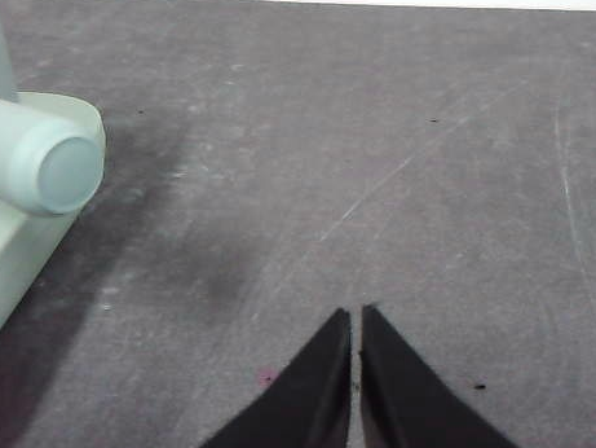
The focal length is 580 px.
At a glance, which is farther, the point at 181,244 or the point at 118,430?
the point at 181,244

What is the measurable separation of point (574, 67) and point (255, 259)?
0.383 metres

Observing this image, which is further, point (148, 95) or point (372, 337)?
point (148, 95)

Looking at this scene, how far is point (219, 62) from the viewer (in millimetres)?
531

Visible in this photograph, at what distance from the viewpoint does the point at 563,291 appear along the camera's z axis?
0.291 m

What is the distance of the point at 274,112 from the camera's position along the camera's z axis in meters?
0.452

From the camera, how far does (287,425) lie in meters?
0.080

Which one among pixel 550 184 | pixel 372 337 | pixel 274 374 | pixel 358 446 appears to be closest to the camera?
pixel 372 337

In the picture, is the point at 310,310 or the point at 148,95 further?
the point at 148,95

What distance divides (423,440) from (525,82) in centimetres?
48.3

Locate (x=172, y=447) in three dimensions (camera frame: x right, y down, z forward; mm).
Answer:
(-47, 84, 234)

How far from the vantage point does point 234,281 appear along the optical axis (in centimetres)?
30.4

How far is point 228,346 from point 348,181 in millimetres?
146

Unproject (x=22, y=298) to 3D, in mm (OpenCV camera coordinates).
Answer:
(-131, 35, 298)

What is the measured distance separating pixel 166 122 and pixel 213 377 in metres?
0.238

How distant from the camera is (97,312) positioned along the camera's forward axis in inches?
11.42

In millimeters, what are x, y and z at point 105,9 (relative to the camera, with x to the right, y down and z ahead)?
(-208, -233, 644)

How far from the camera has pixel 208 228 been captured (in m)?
0.339

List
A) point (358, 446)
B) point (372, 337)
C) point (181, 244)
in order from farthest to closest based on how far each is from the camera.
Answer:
point (181, 244) → point (358, 446) → point (372, 337)

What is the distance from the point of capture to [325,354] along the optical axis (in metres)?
0.101

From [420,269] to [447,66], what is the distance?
0.931 ft

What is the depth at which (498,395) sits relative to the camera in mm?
245

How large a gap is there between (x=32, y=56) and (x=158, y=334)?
37.4cm
